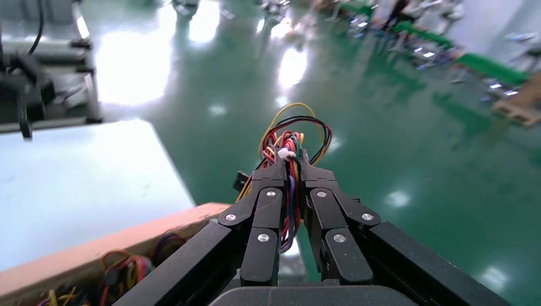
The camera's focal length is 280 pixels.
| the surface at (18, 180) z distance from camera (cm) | 78 |
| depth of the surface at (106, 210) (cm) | 78 |
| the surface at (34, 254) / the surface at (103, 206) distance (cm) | 18 |
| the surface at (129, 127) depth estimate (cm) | 107 |
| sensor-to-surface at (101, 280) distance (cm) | 41 |
